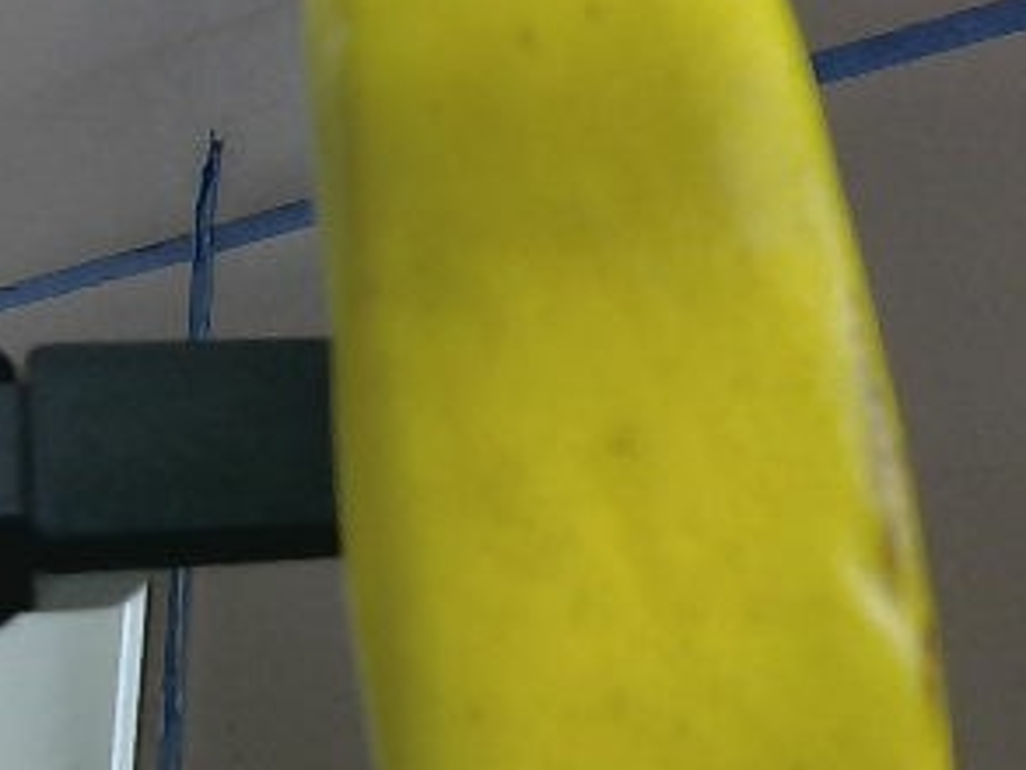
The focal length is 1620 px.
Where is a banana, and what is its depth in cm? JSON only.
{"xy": [646, 617], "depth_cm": 11.4}
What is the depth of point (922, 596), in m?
0.120
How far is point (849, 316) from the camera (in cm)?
12.4
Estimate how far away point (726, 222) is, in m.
0.124
